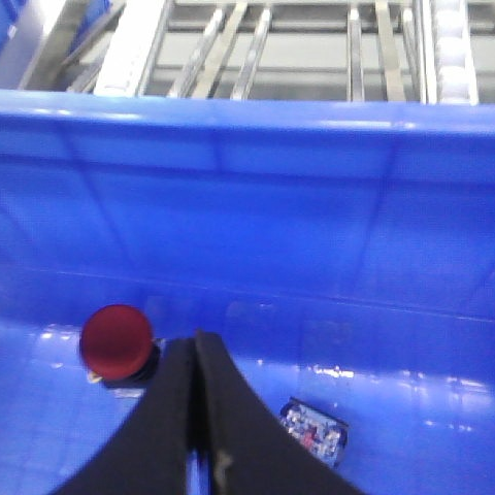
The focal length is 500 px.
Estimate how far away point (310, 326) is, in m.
0.30
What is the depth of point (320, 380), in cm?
28.8
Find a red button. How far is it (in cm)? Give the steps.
Pixel: (117, 335)
Opposite edges: (90, 368), (144, 314)
Size in the image = √((144 − 90)² + (368 − 314)²) = 76 px
Physical size ≈ 3.5 cm
Distance from the camera = focal length × physical size ÷ size in the image = 500 × 3.5 ÷ 76 = 23.0 cm
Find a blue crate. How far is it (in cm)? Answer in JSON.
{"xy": [336, 236], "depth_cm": 24.4}
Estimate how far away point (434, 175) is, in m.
0.20
